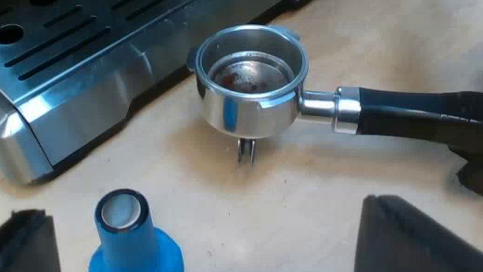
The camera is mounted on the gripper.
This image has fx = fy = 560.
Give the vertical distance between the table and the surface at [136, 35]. 0.055 meters
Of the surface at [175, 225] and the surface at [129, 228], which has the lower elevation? The surface at [175, 225]
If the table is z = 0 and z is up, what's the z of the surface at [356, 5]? 0.000 meters
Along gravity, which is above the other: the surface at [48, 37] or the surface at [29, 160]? The surface at [48, 37]
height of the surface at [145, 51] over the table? 0.050 meters
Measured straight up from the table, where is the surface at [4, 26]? 0.057 meters
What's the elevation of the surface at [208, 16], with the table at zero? 0.047 meters
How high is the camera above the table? 0.289 meters
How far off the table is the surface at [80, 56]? 0.056 meters
